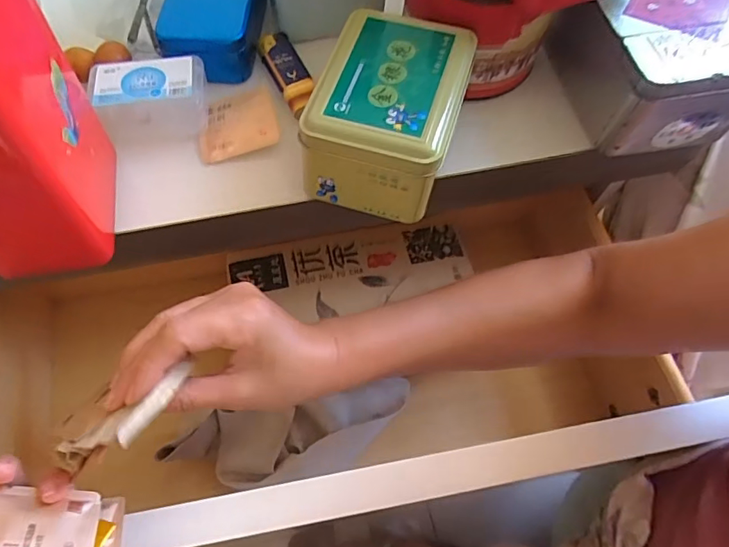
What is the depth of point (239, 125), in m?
0.347
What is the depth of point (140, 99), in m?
0.333
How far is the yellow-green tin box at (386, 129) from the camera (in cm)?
31.2
